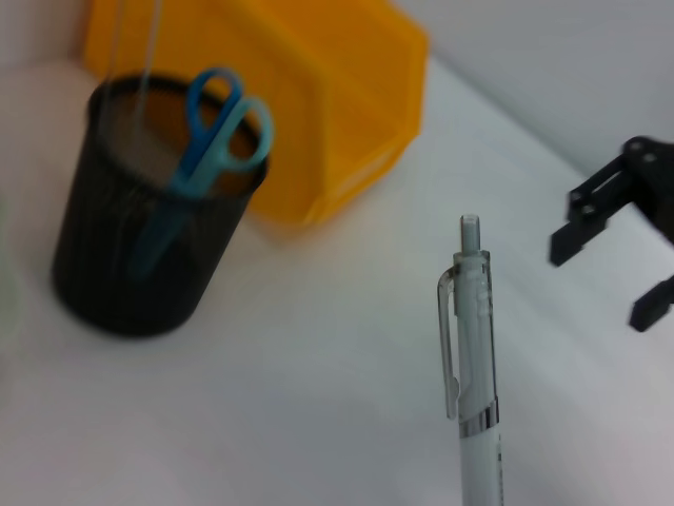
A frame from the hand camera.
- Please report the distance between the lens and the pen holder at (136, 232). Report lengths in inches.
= 11.2
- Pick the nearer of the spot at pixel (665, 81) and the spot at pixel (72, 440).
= spot at pixel (72, 440)
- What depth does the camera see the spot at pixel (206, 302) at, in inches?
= 14.5
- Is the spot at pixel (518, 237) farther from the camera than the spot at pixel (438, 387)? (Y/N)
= Y
